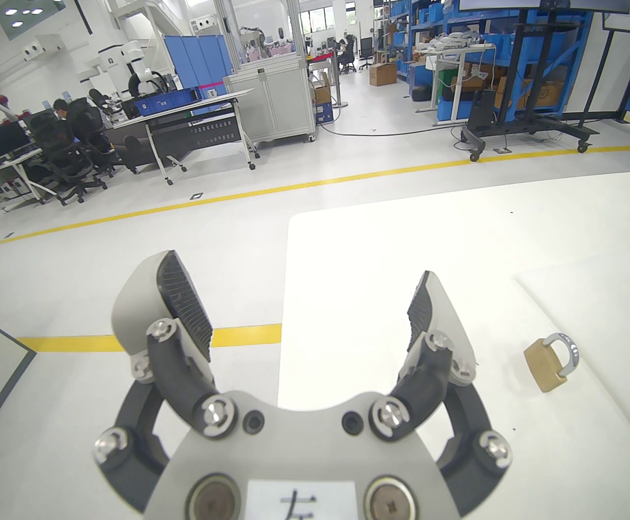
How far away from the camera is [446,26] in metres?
2.540

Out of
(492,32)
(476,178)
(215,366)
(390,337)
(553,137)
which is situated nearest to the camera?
(390,337)

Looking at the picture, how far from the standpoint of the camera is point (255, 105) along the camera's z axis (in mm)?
2593

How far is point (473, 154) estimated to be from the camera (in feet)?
6.378

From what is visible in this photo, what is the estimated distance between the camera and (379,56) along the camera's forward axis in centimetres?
524.1

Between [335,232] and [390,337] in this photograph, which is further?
[335,232]

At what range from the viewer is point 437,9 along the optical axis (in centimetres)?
276.5

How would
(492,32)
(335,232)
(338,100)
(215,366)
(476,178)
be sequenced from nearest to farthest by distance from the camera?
1. (335,232)
2. (215,366)
3. (476,178)
4. (492,32)
5. (338,100)

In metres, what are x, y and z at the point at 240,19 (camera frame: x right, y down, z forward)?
(-0.670, -2.453, 2.235)

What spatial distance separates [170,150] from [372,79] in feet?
14.566

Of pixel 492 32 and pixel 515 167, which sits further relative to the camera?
pixel 492 32

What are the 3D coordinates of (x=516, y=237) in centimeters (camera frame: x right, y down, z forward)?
(33.9, -3.8, 36.4)

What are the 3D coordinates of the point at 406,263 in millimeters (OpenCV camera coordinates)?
(157, 4, 366)

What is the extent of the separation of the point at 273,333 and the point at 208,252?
833mm

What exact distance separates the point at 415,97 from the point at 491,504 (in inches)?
176.81

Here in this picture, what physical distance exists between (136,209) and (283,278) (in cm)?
198.6

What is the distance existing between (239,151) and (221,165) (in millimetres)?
394

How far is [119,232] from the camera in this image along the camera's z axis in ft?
6.736

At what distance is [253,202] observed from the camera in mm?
2005

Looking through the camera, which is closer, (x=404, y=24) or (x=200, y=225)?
(x=200, y=225)

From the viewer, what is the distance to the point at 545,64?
5.622 ft

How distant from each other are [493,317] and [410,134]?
2.850 meters

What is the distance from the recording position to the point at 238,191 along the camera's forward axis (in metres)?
2.201
